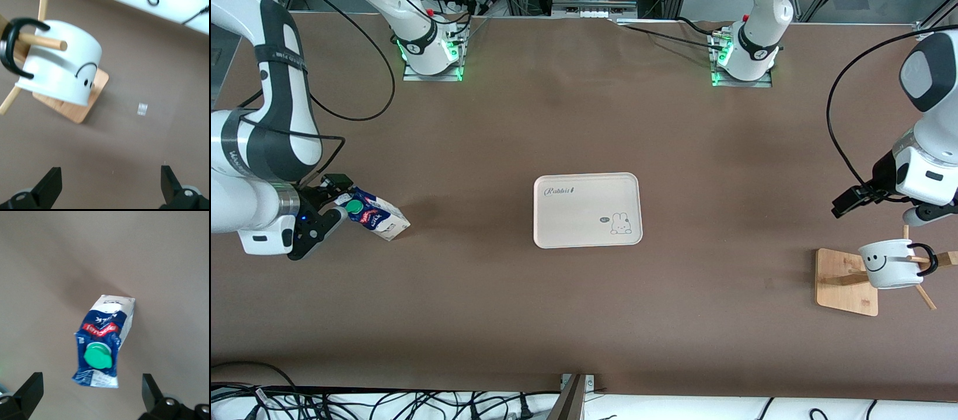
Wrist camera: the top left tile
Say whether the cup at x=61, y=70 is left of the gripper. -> Yes
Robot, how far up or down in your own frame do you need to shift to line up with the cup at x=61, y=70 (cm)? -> 10.0 centimetres up
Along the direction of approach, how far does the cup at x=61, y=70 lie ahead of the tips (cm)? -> ~3.6 centimetres
